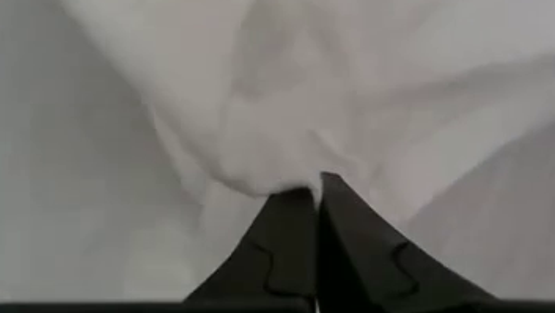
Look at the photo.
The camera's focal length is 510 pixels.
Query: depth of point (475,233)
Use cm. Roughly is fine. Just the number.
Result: 20
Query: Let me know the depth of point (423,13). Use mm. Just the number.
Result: 167
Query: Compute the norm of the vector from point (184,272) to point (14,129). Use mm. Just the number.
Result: 69
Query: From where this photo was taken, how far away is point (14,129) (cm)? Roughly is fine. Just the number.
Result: 15
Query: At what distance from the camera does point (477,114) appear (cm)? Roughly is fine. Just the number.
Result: 19
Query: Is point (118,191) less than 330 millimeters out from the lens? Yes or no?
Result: Yes
